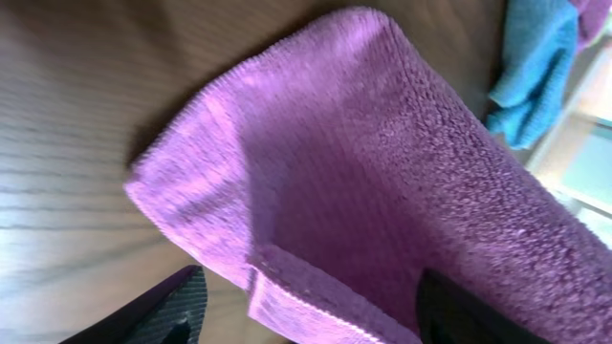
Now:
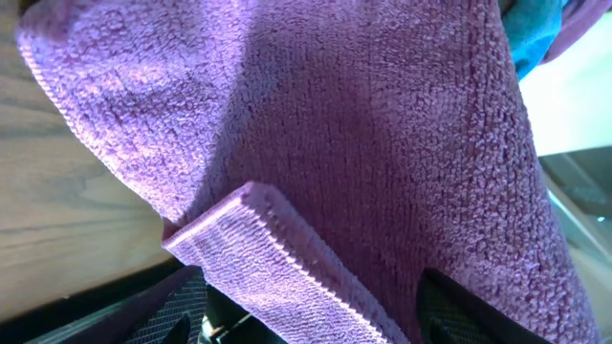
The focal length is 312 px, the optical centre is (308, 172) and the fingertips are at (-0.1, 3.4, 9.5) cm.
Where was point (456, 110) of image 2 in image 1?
[409, 132]
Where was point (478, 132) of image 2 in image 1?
[427, 141]
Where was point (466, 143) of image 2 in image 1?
[424, 153]
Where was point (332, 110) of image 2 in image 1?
[332, 169]
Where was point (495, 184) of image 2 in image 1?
[456, 175]
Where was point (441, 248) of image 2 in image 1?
[446, 246]
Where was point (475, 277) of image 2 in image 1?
[482, 262]
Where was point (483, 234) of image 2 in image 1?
[467, 220]
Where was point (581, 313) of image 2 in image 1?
[598, 267]
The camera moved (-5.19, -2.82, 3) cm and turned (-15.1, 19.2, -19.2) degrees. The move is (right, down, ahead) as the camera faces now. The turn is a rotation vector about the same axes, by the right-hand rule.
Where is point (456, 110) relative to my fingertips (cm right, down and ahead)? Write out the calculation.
Match in image 1: (409, 132)
Lens distortion: small
Without the rotation = (409, 132) rotated by (15.1, -19.2, 19.2) degrees = (326, 68)
Parallax in x = 326 - 456 = -130 px
Pixels from centre = 326 - 308 = 18 px
Depth = (focal length * move right - pixels from centre * move ahead) / parallax = (312 * (-5.19) - 18 * 3) / (-130) = (-1619.28 - 54) / (-130) = -1673.28 / (-130) = 12.9 cm
Right of the camera = (x - centre x) * depth / focal length = (456 - 308) * 12.9 / 312 = 6.1 cm
Down from the camera = (y - centre y) * depth / focal length = (110 - 172) * 12.9 / 312 = -2.6 cm
From the fingertips = (right, down, depth) - fingertips = (6.1, -2.6, 12.9) - (-0.1, 3.4, 9.5) = (6.2, -6.0, 3.4) cm
Between the fingers? no
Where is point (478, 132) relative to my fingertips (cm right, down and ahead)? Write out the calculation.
Match in image 1: (427, 141)
Lens distortion: small
Without the rotation = (427, 141) rotated by (15.1, -19.2, 19.2) degrees = (338, 84)
Parallax in x = 338 - 478 = -140 px
Pixels from centre = 338 - 308 = 30 px
Depth = (focal length * move right - pixels from centre * move ahead) / parallax = (312 * (-5.19) - 30 * 3) / (-140) = (-1619.28 - 90) / (-140) = -1709.28 / (-140) = 12.2 cm
Right of the camera = (x - centre x) * depth / focal length = (478 - 308) * 12.2 / 312 = 6.6 cm
Down from the camera = (y - centre y) * depth / focal length = (132 - 172) * 12.2 / 312 = -1.6 cm
From the fingertips = (right, down, depth) - fingertips = (6.6, -1.6, 12.2) - (-0.1, 3.4, 9.5) = (6.7, -5.0, 2.7) cm
Between the fingers? no
